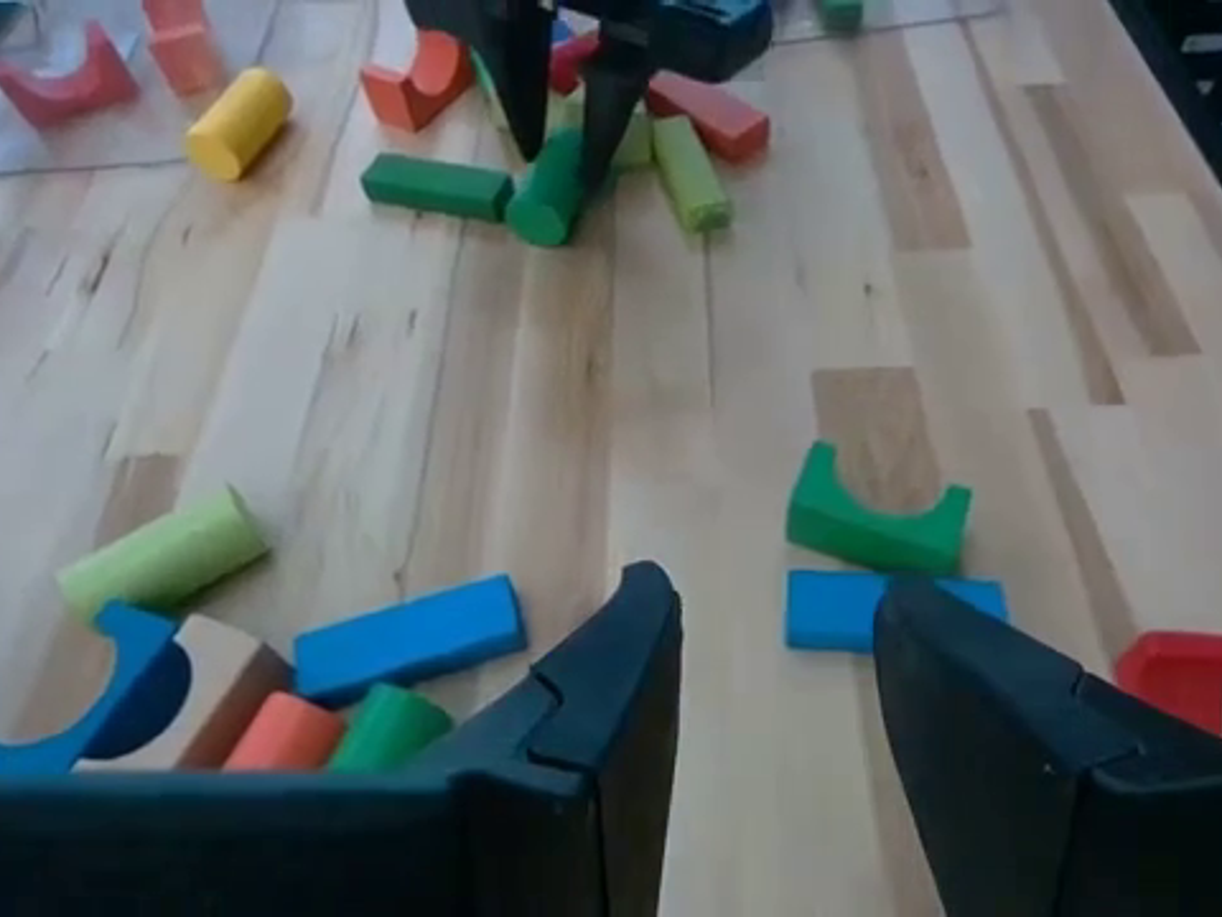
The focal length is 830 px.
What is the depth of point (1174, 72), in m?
0.490
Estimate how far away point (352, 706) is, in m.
0.280
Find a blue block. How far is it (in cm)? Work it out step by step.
Pixel: (444, 632)
Opposite edges: (297, 676), (519, 609)
Apparent span = sqrt((519 - 297)^2 + (676 - 609)^2) = 232 px
Real span: about 7.7 cm
Distance = focal length * real span / apparent span = 830 * 7.7 / 232 = 27.5 cm
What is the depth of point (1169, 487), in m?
0.329
